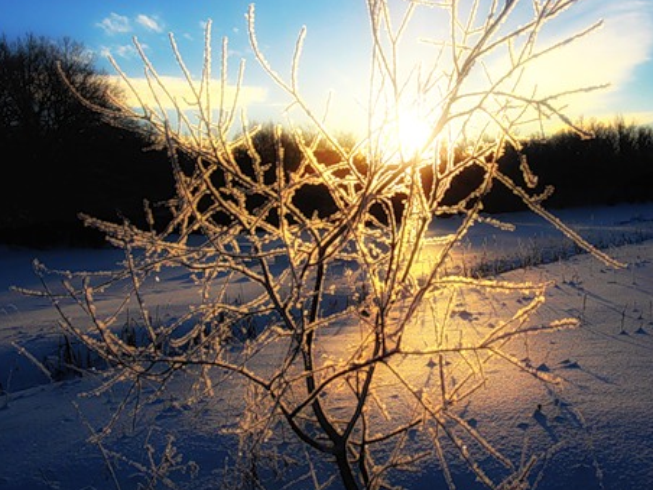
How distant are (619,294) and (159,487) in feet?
18.9

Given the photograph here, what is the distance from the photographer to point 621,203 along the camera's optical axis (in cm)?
3798

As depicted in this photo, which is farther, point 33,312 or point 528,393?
point 33,312

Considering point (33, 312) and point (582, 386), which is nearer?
point (582, 386)

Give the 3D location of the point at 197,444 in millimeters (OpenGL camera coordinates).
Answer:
(-695, -1119, -3664)

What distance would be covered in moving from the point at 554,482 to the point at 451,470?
49cm

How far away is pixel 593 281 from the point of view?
811 cm

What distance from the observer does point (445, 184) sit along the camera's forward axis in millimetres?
1618

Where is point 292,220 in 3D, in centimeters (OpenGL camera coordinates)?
(-10, 9, -211)

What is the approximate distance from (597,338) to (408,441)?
8.49 feet

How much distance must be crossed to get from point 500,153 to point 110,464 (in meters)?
2.70

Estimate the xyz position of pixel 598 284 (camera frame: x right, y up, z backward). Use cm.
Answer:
(367, -52, -785)

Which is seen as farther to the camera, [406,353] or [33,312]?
[33,312]

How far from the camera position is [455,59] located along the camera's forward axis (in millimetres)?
1393

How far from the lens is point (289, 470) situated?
10.5 ft

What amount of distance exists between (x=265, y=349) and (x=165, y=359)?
4009 millimetres

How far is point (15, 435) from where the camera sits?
13.7ft

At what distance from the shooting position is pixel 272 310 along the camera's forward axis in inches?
74.1

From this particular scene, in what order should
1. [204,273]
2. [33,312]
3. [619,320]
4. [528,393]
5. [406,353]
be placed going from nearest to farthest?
[406,353] → [204,273] → [528,393] → [619,320] → [33,312]

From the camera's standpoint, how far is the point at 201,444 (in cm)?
366

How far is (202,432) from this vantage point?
12.5 ft

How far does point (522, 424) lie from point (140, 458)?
2.12 metres

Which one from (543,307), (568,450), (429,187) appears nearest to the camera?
(429,187)
